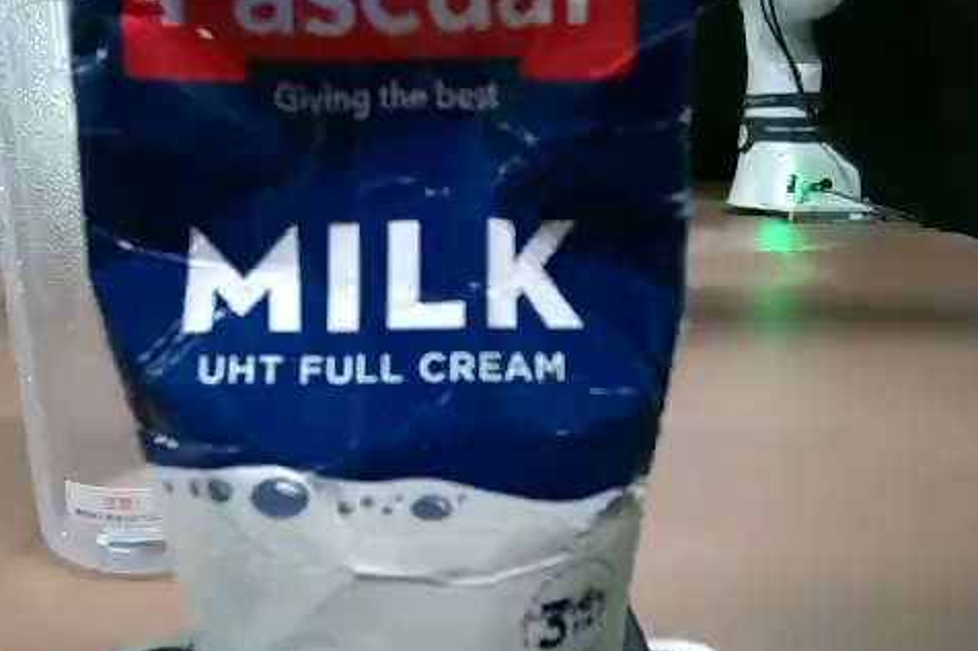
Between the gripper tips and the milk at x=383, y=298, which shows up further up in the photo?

The milk at x=383, y=298

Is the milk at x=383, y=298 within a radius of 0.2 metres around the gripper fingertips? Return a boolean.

True

